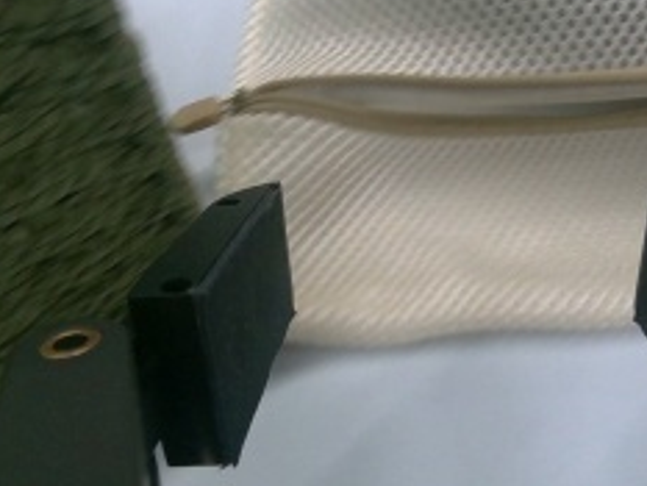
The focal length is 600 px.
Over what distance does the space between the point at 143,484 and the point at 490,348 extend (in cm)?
12.6

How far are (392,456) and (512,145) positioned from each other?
10.8cm

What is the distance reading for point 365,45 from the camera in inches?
7.51

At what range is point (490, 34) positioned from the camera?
0.584 feet

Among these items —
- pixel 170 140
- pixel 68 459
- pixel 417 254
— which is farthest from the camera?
pixel 417 254

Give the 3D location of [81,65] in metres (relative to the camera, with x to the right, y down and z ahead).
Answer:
(-0.040, -0.030, 0.109)

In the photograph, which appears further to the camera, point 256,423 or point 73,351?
point 256,423

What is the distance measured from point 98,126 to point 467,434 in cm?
11.0

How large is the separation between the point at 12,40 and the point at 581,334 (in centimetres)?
14.8

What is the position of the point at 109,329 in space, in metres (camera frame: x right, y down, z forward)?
(-0.025, 0.010, 0.077)

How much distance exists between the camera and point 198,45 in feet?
0.808

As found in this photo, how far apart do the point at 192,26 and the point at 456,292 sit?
0.527 ft

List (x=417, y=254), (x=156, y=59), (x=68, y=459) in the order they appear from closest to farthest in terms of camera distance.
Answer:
(x=68, y=459), (x=417, y=254), (x=156, y=59)

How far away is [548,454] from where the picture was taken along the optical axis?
0.482ft

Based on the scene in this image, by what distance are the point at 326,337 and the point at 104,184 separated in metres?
0.069

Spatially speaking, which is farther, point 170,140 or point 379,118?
point 379,118

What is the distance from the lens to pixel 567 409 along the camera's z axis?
0.153m

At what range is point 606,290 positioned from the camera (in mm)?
162

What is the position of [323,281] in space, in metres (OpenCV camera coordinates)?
(0.001, 0.011, 0.168)

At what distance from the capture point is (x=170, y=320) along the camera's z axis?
7.7 centimetres

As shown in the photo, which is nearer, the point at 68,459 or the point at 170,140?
the point at 68,459

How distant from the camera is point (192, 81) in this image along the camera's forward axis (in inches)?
9.23

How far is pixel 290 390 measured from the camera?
0.535 feet
